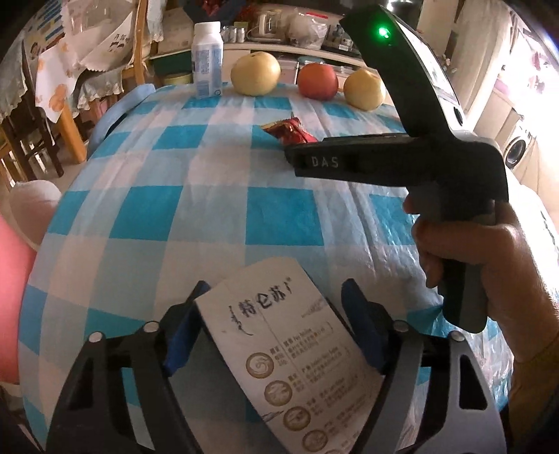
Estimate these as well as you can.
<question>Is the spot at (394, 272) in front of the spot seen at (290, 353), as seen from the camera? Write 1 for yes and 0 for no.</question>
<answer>0</answer>
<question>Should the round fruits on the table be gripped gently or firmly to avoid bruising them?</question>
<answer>Gently</answer>
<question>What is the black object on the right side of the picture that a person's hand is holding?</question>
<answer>A handheld gripper tool</answer>
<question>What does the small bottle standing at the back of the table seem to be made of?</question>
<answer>White plastic</answer>
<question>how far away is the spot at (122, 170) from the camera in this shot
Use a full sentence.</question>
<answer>The camera's distance to the spot at (122, 170) comes out to 6.8 in.</answer>
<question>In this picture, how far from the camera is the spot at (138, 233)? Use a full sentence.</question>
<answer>The spot at (138, 233) lies at roughly 5.3 in from the camera.</answer>
